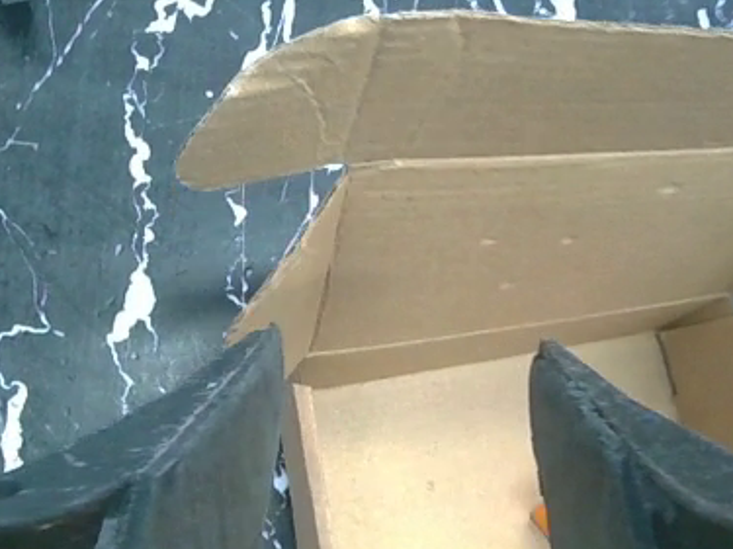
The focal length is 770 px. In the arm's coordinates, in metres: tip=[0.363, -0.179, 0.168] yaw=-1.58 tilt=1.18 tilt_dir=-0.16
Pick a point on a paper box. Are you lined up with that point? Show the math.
Paper box: at (579, 184)
Spot straight below the gripper: (295, 406)
Gap right in the picture ~ 0.059 m
Gap up in the picture ~ 0.054 m
Picture right, in the arm's axes = (cos(yaw), sin(yaw)) = (cos(-1.58), sin(-1.58)) = (-0.009, -1.000)
Picture up, in the arm's axes = (-sin(yaw), cos(yaw)) = (1.000, -0.009)
Move = gap right * picture right + gap up * picture up = 0.059 * (-0.009, -1.000) + 0.054 * (1.000, -0.009) = (0.053, -0.059) m
Goal = tip + move = (0.363, -0.179) + (0.053, -0.059) = (0.416, -0.238) m
Distance to move = sqrt(0.053**2 + (-0.059)**2) = 0.079 m
Lined up (within 0.02 m)? 0.079 >= 0.02, so no
